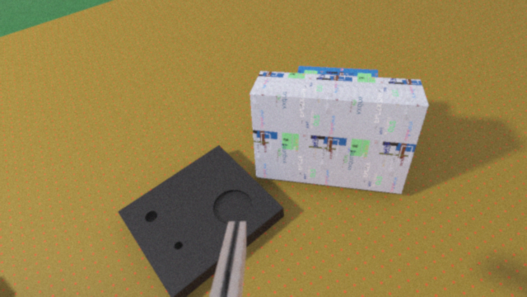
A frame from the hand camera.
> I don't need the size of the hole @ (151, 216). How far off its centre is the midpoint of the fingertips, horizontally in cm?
13 cm
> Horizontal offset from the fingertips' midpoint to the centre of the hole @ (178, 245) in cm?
9 cm
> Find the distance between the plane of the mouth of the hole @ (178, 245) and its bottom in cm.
1 cm
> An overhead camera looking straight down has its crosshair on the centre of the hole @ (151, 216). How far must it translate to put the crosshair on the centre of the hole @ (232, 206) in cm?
8 cm
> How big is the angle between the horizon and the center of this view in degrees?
50°
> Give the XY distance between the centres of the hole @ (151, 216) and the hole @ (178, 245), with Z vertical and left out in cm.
4 cm
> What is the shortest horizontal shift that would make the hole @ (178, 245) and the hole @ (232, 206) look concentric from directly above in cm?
6 cm
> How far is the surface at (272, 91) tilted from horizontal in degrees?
11°
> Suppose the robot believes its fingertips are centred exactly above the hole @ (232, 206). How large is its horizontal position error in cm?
9 cm
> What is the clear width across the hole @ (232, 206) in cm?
4 cm
